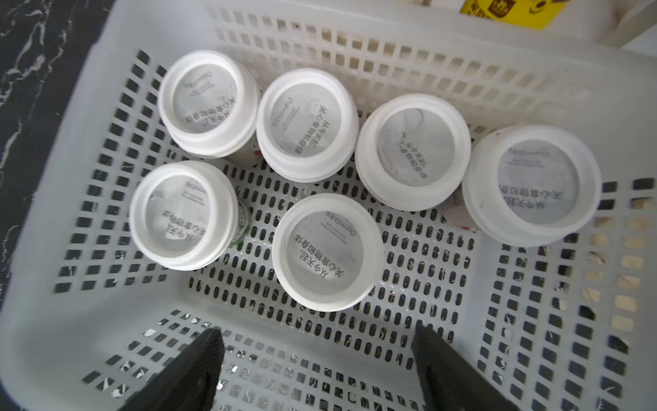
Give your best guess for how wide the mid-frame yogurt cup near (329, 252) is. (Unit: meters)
Best guess: 0.072 meters.
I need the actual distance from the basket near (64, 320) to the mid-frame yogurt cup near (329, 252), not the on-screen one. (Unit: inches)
I'd say 7.1 inches.
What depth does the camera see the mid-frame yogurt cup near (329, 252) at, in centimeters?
I'd say 15.1 centimeters.
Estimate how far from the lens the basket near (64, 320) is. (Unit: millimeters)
Close to 152 millimeters.
